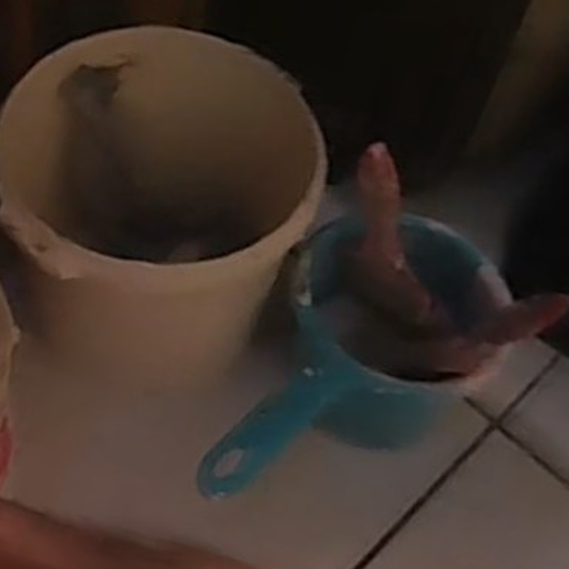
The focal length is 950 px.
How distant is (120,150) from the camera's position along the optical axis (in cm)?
68.5

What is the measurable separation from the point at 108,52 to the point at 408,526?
39.3cm

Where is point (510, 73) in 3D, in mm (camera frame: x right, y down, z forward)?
(161, -153, 702)

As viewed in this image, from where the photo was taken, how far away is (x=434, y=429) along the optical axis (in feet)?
2.365

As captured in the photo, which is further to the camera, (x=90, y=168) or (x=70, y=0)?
(x=90, y=168)

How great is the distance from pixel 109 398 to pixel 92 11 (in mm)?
294

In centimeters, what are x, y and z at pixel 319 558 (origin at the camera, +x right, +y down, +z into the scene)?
(2.1, 18.3, 66.7)

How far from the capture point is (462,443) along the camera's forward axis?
2.388 ft

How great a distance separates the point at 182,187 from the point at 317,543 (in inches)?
10.65

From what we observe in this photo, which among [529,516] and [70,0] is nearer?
[70,0]

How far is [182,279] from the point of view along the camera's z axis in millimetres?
549

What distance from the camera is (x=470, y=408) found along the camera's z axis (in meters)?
0.742

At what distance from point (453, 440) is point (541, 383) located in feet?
0.293

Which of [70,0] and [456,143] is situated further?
[456,143]

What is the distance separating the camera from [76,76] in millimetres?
636

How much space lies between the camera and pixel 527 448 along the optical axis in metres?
0.741

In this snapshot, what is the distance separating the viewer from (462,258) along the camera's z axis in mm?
680

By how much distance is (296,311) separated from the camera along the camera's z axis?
63.5 cm

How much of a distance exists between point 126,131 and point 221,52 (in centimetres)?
9.1

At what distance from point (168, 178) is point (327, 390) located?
0.209 metres

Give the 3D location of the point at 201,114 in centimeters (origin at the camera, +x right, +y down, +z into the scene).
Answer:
(-6.0, -12.3, 67.6)
